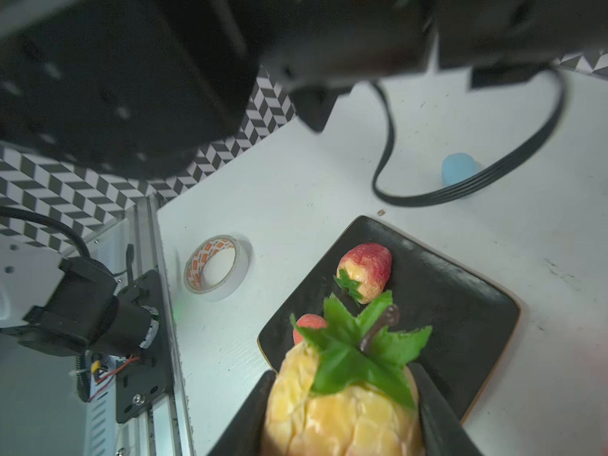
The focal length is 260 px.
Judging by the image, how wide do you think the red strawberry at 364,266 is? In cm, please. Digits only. 6.7
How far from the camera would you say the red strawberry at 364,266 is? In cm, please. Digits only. 26.7
